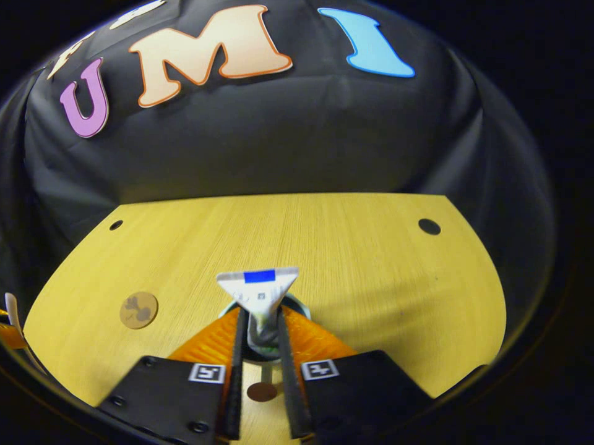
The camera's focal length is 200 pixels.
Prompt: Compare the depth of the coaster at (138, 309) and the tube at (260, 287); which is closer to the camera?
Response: The tube

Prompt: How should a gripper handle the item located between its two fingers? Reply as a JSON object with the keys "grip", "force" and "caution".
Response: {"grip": "pinch it across its body from both sides", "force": "gentle", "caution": "avoid squeezing hard, as it may deform or push out its contents"}

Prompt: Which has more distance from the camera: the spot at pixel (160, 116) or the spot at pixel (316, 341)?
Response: The spot at pixel (160, 116)

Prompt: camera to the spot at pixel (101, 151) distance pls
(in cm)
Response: 34.8 cm

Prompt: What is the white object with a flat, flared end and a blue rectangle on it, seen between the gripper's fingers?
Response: It looks like a squeezable tube standing with its flat crimped end up.

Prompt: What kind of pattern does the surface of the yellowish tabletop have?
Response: Fine, straight wood grain

